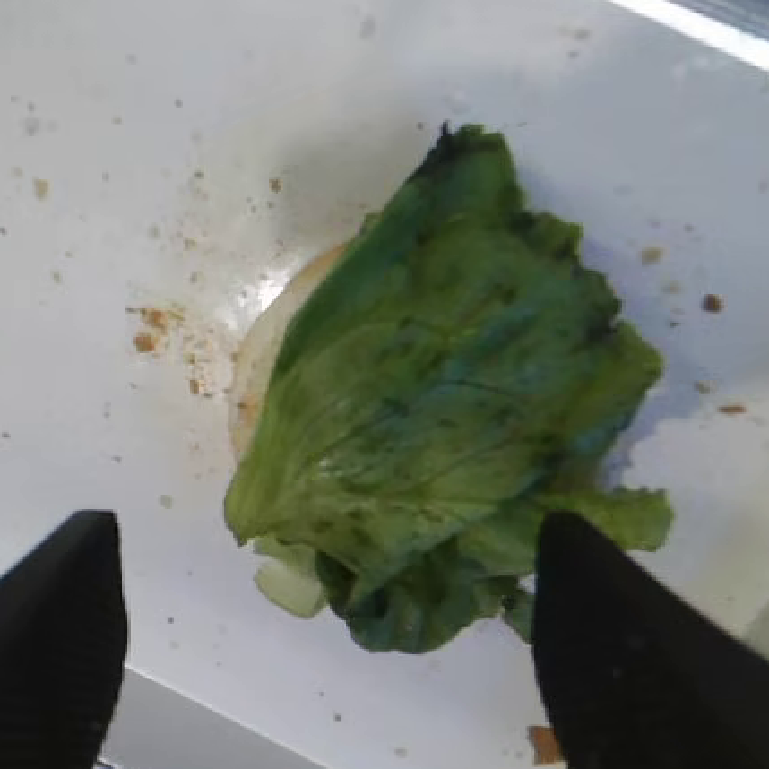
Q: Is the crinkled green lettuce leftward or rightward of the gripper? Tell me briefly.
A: I'd say right.
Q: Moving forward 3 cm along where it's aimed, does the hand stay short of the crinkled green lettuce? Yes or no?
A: yes
